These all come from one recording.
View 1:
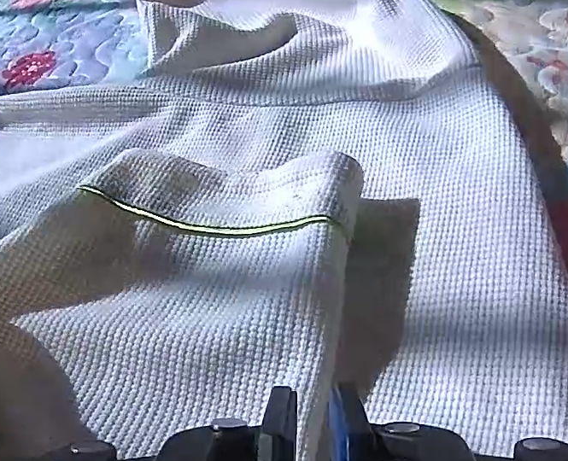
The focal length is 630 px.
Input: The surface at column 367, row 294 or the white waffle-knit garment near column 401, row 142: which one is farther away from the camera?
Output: The white waffle-knit garment near column 401, row 142.
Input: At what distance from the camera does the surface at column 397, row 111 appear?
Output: 28.0 cm.
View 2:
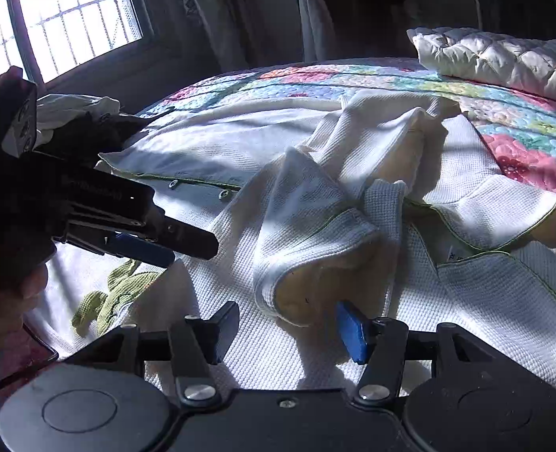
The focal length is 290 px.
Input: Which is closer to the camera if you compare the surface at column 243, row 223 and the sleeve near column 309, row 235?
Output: The sleeve near column 309, row 235.
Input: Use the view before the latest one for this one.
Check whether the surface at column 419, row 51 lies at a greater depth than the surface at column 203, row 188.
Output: Yes.
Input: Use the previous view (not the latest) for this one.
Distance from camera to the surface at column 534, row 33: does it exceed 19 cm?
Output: Yes.
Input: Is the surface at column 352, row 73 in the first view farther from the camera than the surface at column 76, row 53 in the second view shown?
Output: No.
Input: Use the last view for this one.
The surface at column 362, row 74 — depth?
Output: 64.3 cm.
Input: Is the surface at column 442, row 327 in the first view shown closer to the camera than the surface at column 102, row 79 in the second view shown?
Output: Yes.
